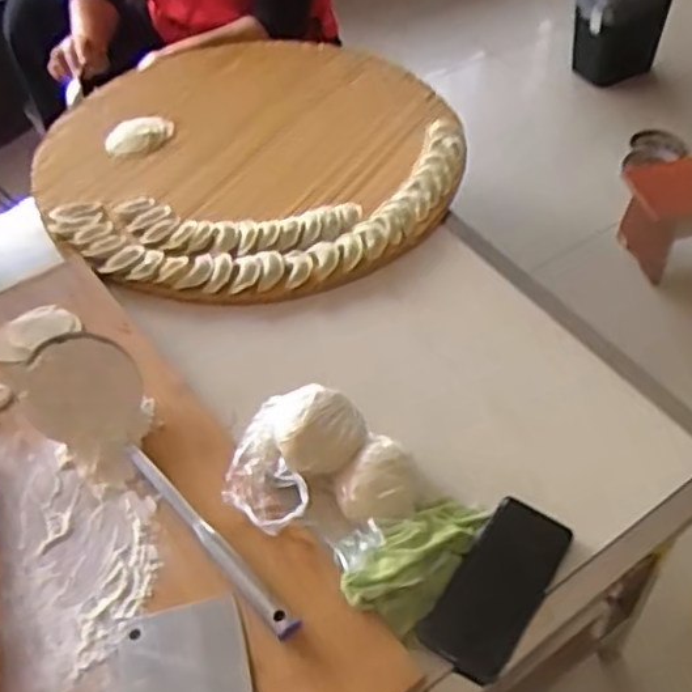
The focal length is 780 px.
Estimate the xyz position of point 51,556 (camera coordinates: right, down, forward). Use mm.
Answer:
(-260, 195, 749)

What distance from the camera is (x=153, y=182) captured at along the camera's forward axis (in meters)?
1.149

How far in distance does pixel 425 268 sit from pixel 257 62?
1.657 ft

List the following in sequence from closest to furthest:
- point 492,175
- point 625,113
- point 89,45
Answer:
1. point 89,45
2. point 492,175
3. point 625,113

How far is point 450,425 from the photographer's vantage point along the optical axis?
0.824 metres

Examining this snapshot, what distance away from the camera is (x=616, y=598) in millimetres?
989

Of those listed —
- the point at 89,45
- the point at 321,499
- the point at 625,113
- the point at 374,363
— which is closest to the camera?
the point at 321,499

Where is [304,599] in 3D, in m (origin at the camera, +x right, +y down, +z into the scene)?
(-0.032, 0.227, 0.693)

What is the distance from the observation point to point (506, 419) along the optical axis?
2.697ft

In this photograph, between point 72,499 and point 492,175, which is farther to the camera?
point 492,175

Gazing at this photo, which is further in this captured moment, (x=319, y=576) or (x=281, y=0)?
(x=281, y=0)

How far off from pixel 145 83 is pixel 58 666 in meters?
0.884

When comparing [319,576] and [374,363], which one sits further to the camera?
[374,363]

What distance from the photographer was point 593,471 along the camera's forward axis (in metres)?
0.764

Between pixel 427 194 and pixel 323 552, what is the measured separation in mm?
512

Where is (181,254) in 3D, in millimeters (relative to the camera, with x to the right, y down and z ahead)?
(-192, -108, 1017)

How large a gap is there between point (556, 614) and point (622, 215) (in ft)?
4.168

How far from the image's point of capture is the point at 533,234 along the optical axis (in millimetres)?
1778

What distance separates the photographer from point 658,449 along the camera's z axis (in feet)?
2.522

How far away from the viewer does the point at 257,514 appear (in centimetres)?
74.4

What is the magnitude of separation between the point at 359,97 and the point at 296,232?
0.328 meters

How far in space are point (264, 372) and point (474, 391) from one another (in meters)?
0.250

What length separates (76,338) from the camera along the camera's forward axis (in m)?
0.829
